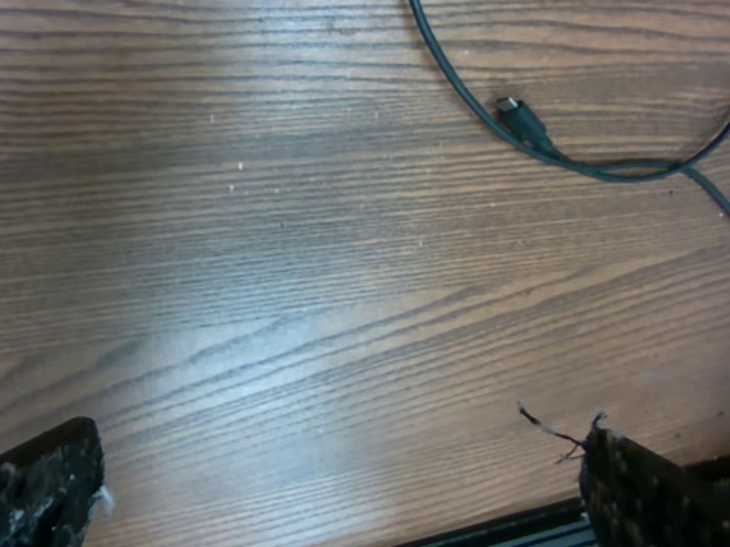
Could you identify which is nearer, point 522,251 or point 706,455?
point 522,251

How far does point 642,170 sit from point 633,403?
6.97 inches

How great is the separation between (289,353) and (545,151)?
0.551 feet

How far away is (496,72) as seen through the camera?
0.228 m

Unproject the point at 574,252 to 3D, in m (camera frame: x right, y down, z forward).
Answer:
(0.119, -0.012, 0.286)

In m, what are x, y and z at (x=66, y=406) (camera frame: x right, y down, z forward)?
(-0.149, 0.067, 0.240)

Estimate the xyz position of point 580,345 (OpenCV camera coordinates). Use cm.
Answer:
(13.7, 4.6, 32.0)

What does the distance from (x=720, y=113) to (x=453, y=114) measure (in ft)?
0.517

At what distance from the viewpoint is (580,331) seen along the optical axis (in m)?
0.315

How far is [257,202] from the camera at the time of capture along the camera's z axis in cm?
22.4

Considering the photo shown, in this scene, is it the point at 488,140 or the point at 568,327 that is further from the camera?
the point at 568,327

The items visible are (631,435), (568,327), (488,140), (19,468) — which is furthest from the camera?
(631,435)

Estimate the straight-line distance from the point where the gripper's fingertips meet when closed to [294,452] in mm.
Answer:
215

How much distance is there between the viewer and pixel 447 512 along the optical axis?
357 millimetres

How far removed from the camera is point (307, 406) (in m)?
0.282

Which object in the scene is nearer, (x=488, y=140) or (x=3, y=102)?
(x=3, y=102)

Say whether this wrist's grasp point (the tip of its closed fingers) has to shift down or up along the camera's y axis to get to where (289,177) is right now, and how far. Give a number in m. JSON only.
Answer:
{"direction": "up", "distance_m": 0.077}

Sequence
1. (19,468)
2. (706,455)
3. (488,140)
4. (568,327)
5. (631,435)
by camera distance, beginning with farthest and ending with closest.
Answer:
1. (706,455)
2. (631,435)
3. (568,327)
4. (488,140)
5. (19,468)

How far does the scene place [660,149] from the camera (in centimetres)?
27.2

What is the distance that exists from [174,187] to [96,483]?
5.69 inches

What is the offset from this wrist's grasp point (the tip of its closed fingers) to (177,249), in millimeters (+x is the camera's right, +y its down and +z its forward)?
(-82, -45, 128)

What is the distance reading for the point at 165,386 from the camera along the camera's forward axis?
25.1 centimetres

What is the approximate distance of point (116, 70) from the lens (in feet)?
0.612

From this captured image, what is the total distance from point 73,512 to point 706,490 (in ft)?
0.329

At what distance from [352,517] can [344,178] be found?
232mm

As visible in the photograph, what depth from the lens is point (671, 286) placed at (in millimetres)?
320

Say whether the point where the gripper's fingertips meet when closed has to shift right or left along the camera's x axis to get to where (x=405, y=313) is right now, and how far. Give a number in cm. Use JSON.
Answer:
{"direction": "right", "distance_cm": 2.6}
